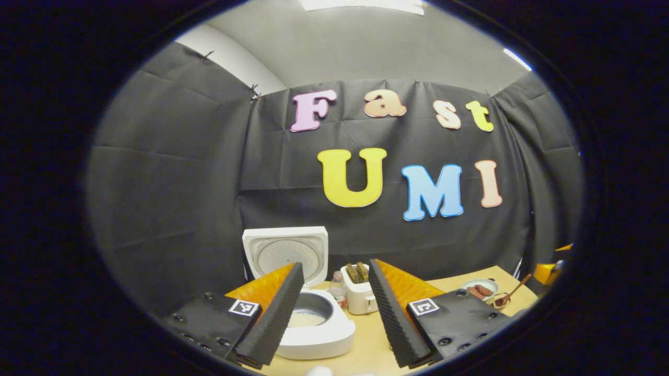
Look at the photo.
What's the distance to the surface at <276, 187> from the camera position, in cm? About 92 centimetres.
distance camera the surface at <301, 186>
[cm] About 89 centimetres.
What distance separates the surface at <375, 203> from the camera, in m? About 0.80 metres.
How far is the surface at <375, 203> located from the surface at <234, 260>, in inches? About 35 inches.
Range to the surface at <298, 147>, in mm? About 913 millimetres.
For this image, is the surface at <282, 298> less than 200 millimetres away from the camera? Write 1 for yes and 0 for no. 1
